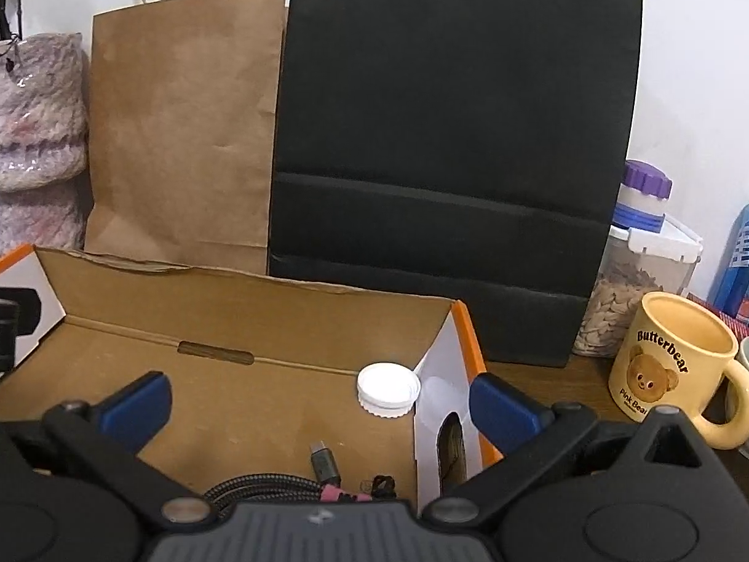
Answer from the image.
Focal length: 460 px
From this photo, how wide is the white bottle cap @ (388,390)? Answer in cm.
4.3 centimetres
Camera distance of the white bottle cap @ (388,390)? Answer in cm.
28.8 centimetres
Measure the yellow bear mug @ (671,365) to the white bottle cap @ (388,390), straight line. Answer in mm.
209 millimetres
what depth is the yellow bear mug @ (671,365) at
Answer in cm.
24.9 centimetres
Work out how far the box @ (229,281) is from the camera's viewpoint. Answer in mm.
304 millimetres
